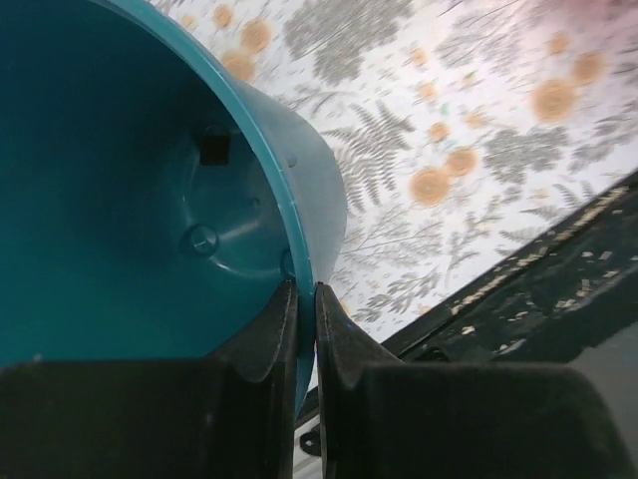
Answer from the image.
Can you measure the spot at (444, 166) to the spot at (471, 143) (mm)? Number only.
35
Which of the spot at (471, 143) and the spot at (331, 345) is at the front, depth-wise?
spot at (331, 345)
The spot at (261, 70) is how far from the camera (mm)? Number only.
406
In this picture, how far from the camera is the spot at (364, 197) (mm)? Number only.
424
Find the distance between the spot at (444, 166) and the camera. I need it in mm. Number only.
411
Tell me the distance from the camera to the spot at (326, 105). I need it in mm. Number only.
408
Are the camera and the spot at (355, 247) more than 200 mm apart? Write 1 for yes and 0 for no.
1
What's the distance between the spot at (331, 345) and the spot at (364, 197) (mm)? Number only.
350
